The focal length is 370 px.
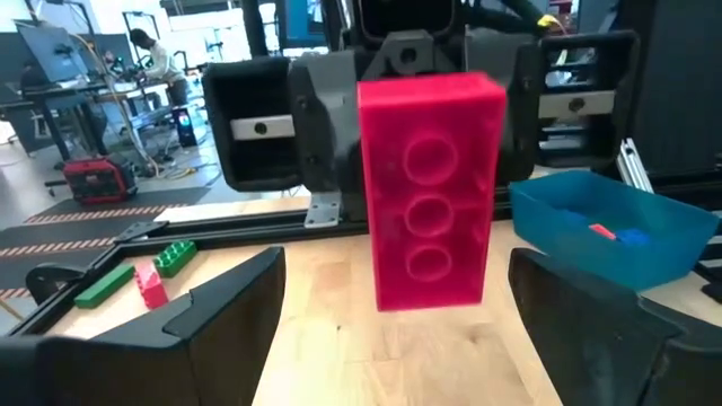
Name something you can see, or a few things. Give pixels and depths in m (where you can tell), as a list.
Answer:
- blue tray [610, 226]
- red block [430, 193]: 0.085 m

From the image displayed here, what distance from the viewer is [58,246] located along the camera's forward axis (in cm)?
251.1

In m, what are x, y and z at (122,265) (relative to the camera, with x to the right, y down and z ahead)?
(-0.335, 0.082, 0.503)

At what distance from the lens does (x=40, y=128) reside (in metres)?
3.561

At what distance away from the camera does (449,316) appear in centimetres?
37.0

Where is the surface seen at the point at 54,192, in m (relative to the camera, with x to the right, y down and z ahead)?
(-2.975, -0.138, 3.478)

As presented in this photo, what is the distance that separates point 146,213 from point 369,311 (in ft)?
9.980

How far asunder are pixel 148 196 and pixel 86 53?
173.4cm

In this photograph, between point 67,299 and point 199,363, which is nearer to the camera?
point 199,363

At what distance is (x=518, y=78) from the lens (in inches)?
5.59

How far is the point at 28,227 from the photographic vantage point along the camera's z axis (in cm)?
288.6

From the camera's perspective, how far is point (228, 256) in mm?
523

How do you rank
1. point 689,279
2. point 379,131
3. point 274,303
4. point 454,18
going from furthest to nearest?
point 689,279 → point 454,18 → point 274,303 → point 379,131

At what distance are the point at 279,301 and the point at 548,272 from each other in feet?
0.229

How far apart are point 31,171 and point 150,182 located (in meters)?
1.124

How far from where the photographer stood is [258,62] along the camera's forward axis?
0.163m

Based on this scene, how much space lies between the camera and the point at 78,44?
11.664 ft

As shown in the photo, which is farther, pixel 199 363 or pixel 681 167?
pixel 681 167
